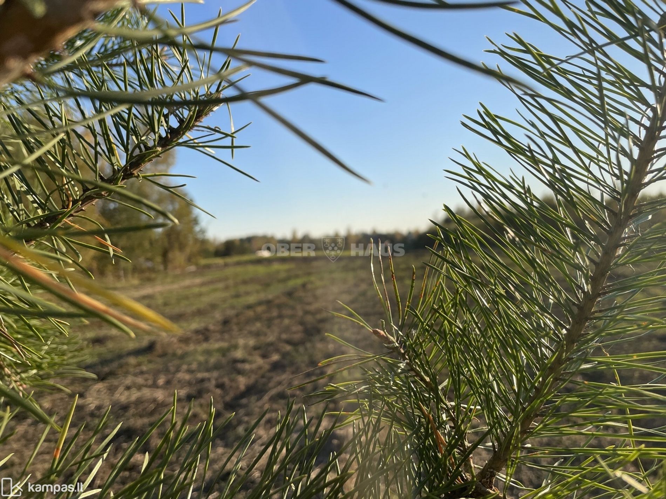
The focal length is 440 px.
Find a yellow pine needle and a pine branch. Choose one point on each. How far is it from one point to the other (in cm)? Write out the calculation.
Yellow pine needle: pixel (65, 431), depth ≈ 19.5 cm
Pine branch: pixel (128, 168), depth ≈ 27.8 cm
Difference across the image ≈ 13.2 cm
Depth difference = 27.8 − 19.5 = 8.3 cm
Total distance = √(difference across the image² + depth difference²) = √(13.2² + 8.3²) = 15.6 cm
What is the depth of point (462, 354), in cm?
25.7
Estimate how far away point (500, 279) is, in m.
0.239
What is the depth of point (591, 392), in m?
0.223
